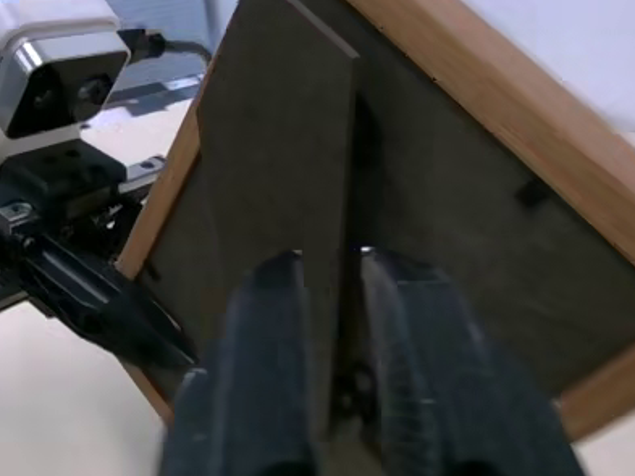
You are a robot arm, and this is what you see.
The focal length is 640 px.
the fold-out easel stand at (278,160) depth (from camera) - 0.13 metres
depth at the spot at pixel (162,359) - 0.19 metres
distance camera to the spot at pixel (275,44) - 0.12 metres
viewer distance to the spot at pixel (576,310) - 0.12 metres
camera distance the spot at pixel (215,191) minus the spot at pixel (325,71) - 0.02 metres
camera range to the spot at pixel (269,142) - 0.13 metres
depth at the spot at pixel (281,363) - 0.07 metres
